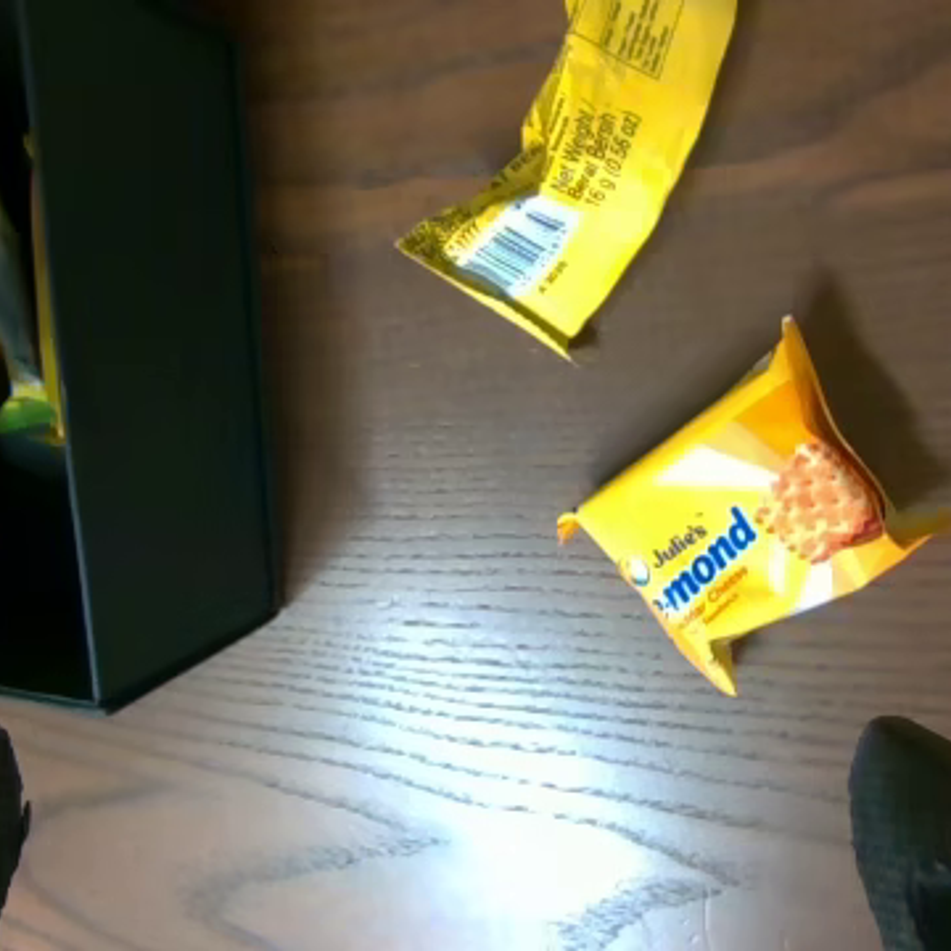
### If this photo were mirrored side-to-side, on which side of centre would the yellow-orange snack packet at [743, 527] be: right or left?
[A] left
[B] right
A

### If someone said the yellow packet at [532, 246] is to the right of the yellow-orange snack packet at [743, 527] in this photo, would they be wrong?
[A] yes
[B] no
A

